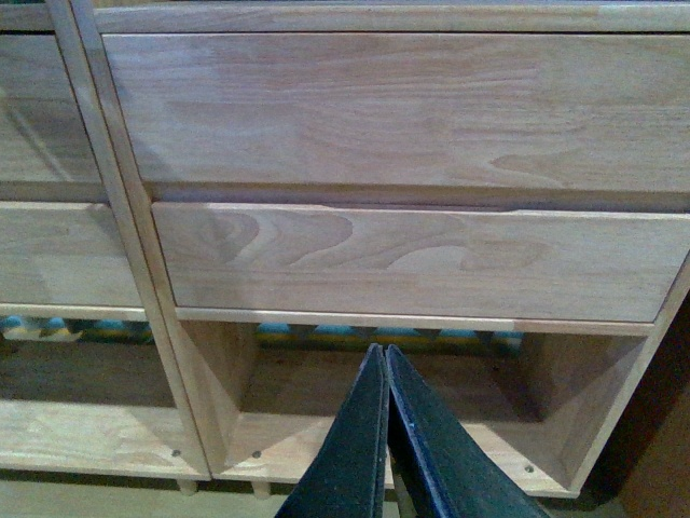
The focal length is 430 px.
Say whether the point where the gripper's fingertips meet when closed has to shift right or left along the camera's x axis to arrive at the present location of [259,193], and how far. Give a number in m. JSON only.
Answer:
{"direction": "left", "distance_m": 0.095}

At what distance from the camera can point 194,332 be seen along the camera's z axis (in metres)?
0.600

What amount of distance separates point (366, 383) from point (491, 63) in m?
0.339

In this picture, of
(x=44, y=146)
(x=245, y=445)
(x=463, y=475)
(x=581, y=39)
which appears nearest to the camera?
(x=463, y=475)

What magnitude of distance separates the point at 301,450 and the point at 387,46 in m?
0.674

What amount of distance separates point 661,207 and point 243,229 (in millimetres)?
423

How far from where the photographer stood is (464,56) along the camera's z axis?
0.342 meters

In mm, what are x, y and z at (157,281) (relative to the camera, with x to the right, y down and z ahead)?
(-219, 20, 500)

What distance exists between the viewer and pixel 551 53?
337 mm

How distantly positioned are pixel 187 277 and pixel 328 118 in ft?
0.830

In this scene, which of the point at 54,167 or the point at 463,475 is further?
the point at 54,167

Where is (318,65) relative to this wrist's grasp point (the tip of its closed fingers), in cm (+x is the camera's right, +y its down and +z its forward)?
(-3.0, -18.6, 25.1)

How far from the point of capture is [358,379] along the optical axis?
85 mm

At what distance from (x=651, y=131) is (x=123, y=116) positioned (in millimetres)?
469

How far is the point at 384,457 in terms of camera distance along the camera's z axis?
0.224 ft

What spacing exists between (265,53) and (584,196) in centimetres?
32.4

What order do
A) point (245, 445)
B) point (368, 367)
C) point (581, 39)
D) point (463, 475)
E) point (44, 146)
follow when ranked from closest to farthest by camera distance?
point (463, 475)
point (368, 367)
point (581, 39)
point (44, 146)
point (245, 445)

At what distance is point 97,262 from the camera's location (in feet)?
1.611

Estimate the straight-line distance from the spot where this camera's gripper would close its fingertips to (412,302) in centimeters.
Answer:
40.2

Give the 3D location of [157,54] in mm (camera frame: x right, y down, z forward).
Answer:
(-157, -175, 356)

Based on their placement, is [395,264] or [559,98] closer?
[559,98]

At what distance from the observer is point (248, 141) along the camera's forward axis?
0.394 metres

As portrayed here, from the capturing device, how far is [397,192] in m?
0.421

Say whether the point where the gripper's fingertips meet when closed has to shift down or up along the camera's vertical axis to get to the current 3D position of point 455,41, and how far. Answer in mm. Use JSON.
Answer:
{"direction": "up", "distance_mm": 197}

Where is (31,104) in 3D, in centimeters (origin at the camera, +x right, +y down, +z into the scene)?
(-28.6, -14.6, 38.9)

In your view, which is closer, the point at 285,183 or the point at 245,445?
the point at 285,183

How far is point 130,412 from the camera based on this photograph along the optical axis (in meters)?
0.830
